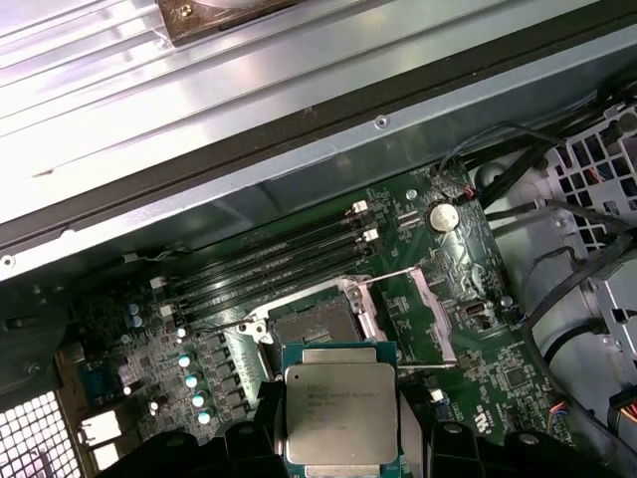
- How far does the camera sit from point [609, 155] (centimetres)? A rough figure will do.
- 23 centimetres.
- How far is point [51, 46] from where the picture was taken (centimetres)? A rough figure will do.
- 32 centimetres.
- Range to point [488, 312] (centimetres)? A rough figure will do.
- 28 centimetres.
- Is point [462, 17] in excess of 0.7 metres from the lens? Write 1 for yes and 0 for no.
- 0
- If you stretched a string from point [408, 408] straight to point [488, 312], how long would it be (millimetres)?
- 172 millimetres.
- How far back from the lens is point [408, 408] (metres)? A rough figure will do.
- 0.13 metres.
